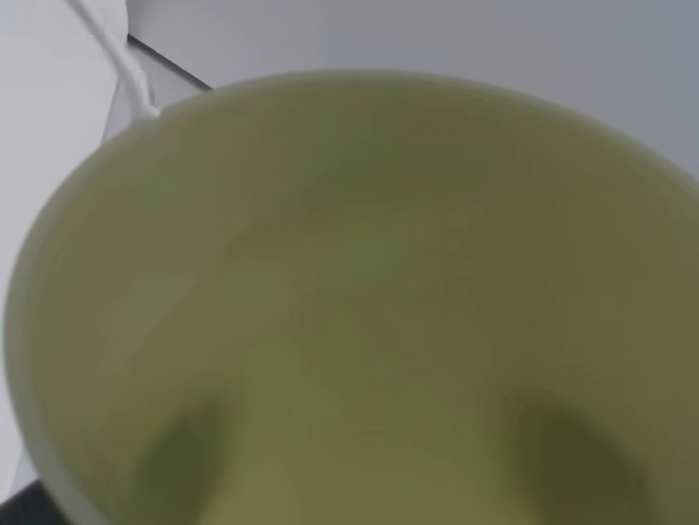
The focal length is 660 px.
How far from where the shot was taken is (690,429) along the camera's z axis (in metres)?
0.095
